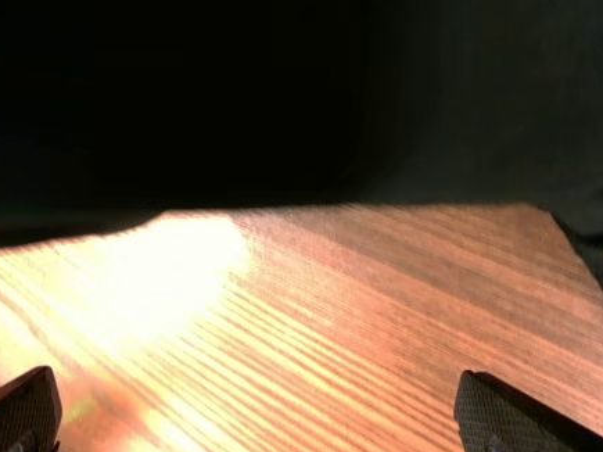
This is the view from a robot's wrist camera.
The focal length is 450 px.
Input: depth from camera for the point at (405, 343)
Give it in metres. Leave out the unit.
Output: 0.200
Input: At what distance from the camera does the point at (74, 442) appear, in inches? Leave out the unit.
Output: 13.0
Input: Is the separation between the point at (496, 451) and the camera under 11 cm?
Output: yes
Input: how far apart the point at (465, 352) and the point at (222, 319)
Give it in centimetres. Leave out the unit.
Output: 12.1
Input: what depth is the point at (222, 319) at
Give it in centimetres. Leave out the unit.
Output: 24.0
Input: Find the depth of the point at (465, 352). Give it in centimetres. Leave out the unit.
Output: 19.0
